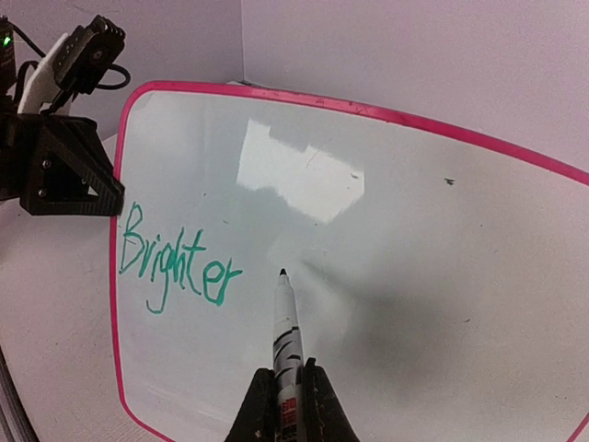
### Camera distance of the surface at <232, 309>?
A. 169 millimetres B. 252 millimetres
A

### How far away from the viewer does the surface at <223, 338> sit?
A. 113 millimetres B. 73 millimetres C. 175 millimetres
C

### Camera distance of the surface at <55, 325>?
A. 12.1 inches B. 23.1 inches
A

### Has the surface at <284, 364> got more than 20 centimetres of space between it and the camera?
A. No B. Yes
A

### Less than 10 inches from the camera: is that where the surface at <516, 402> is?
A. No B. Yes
B

